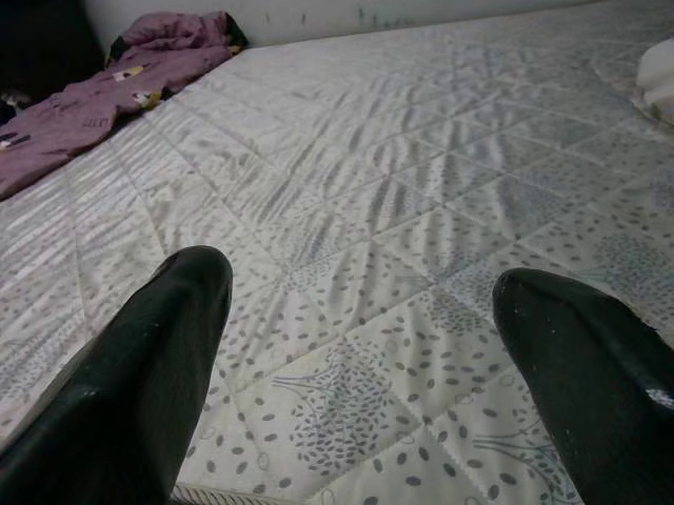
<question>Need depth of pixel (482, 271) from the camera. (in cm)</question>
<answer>37.8 cm.</answer>
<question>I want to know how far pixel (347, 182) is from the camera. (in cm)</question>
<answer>55.3 cm.</answer>
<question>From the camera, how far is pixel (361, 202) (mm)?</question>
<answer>508 mm.</answer>
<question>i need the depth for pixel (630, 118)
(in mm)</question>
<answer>573 mm.</answer>
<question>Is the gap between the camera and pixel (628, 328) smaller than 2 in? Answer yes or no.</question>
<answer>No.</answer>
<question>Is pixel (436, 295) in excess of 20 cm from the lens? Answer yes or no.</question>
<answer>Yes.</answer>
